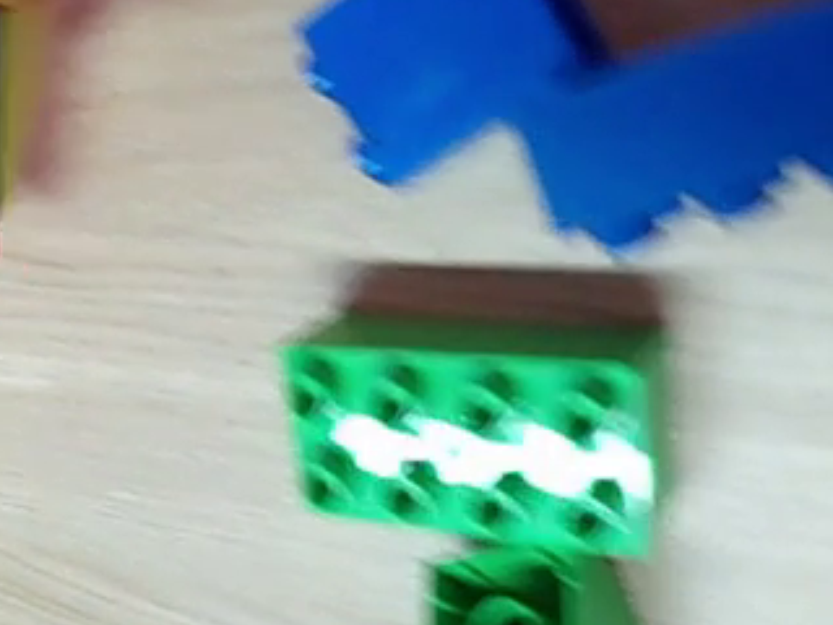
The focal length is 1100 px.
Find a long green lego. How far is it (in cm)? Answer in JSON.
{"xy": [482, 430], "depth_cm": 17.0}
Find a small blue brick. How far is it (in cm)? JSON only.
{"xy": [469, 19], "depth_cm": 15.3}
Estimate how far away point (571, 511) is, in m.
0.17
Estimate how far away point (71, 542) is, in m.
0.25
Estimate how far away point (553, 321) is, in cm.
18.2
